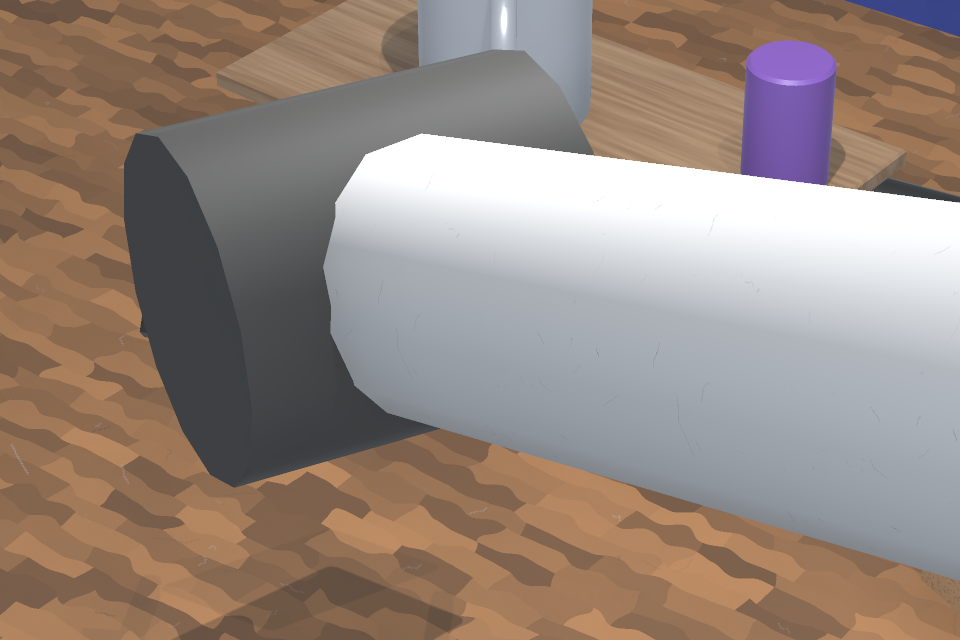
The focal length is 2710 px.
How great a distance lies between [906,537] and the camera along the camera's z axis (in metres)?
0.449

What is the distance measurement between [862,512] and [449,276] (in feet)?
0.405

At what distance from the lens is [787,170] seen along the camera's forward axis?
100.6 cm

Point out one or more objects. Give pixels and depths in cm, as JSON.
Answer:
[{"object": "cylinder", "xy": [788, 112], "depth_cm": 99.2}]

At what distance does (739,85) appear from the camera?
1.321 meters

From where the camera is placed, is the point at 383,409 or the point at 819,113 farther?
the point at 819,113

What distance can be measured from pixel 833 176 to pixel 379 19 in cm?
21.8

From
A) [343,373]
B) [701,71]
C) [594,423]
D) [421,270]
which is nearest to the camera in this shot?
[594,423]

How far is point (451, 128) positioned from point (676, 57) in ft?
2.457

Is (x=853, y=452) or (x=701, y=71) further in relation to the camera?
(x=701, y=71)

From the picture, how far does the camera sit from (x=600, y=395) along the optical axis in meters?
0.507

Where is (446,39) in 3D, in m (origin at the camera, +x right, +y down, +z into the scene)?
(-0.013, -0.107, 1.031)

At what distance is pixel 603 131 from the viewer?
1.057 metres

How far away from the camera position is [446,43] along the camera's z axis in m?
1.032

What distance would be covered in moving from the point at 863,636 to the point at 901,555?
1.745 feet

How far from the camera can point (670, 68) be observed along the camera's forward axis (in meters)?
1.099

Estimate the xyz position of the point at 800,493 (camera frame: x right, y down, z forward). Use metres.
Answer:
(0.055, 0.030, 0.468)

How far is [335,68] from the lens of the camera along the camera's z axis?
3.611ft
